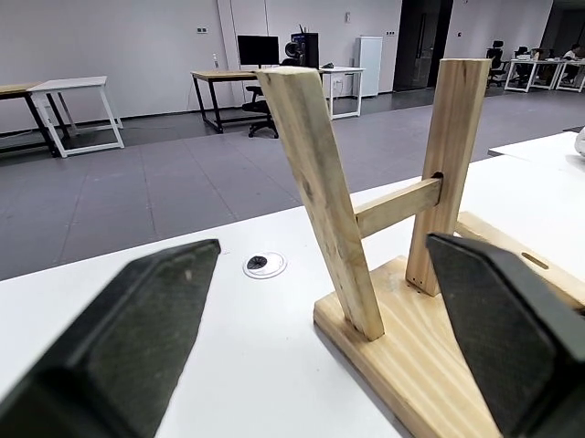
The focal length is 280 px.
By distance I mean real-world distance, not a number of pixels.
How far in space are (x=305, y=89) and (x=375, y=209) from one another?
99mm

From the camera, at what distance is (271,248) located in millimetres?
429

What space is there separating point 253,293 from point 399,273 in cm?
18.1

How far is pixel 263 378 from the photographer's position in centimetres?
25.5

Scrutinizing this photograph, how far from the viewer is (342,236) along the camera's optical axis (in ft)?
0.63

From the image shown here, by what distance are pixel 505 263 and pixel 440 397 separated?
190 mm

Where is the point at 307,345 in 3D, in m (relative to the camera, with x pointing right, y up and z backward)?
(0.008, -0.116, -0.282)

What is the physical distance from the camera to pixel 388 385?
0.22 m

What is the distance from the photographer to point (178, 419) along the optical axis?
0.751 feet

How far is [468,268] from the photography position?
7.4 cm

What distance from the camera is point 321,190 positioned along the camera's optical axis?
0.569 feet

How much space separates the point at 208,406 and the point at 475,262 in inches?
9.84

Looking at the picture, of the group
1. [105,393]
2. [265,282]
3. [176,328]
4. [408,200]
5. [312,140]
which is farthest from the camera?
[265,282]

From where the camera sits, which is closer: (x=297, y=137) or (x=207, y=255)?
(x=207, y=255)

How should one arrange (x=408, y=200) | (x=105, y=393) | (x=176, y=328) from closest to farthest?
(x=105, y=393), (x=176, y=328), (x=408, y=200)

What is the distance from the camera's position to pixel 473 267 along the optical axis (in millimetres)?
71

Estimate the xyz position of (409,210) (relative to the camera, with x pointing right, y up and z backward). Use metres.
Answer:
(0.088, 0.018, -0.224)

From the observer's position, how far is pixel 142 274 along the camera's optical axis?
6.3cm

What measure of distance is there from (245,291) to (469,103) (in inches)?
11.66

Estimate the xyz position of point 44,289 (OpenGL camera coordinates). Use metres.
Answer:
(-0.329, -0.074, -0.354)

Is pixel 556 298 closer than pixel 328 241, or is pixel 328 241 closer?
pixel 556 298

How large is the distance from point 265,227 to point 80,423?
434 mm

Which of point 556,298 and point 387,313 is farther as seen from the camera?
point 387,313
